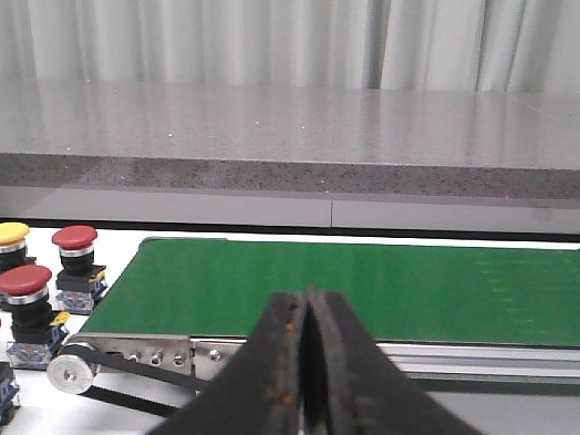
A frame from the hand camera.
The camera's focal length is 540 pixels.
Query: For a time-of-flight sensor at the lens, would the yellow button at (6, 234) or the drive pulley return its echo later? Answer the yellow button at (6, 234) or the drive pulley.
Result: the yellow button
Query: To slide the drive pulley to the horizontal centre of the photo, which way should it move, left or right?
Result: right
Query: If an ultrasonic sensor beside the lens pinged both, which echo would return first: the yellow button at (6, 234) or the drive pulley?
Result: the drive pulley
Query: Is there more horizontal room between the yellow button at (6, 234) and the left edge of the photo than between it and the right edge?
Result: no
